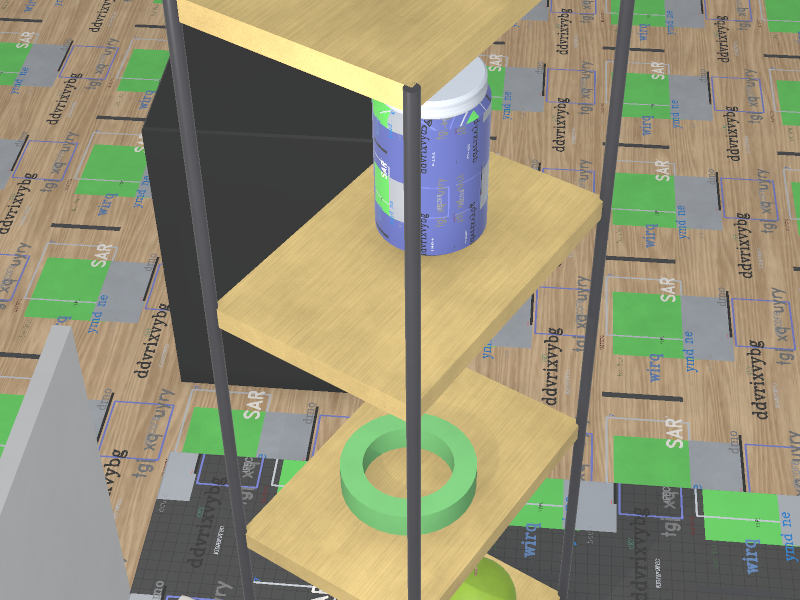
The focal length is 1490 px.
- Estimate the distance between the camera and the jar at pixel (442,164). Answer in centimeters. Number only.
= 101.0
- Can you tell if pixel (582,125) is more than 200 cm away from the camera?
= yes
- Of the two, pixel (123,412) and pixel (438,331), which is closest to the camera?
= pixel (438,331)
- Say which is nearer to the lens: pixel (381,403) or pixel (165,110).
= pixel (381,403)
